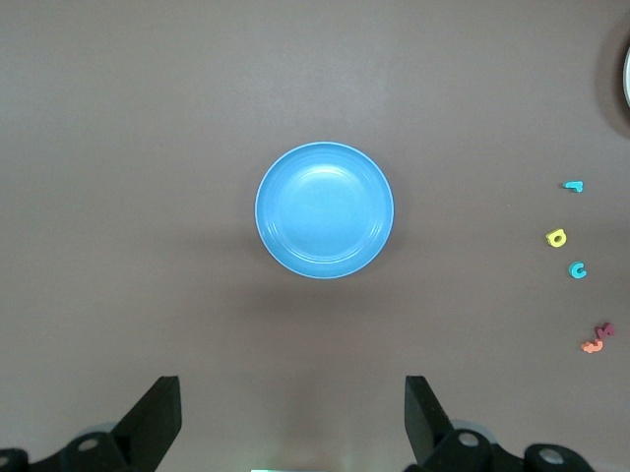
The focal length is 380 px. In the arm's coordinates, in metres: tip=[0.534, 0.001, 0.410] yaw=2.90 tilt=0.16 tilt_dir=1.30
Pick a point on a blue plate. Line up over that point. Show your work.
Blue plate: at (325, 202)
Going straight down, the gripper lands at: (312, 213)
Error right in the image ≈ 0.020 m
Error up in the image ≈ 0.016 m
Image right, in the arm's axes = (cos(yaw), sin(yaw)) = (cos(2.90), sin(2.90)) = (-0.971, 0.239)
Image up, in the arm's axes = (-sin(yaw), cos(yaw)) = (-0.239, -0.971)
Move = error right · image right + error up · image up = 0.020 · (-0.971, 0.239) + 0.016 · (-0.239, -0.971) = (-0.023, -0.011) m
Goal = tip + move = (0.534, 0.001) + (-0.023, -0.011) = (0.511, -0.010) m
Length of the move = √((-0.023)² + (-0.011)²) = 0.025 m
Lined up before the move (within 0.02 m)? 0.025 ≥ 0.02, so no
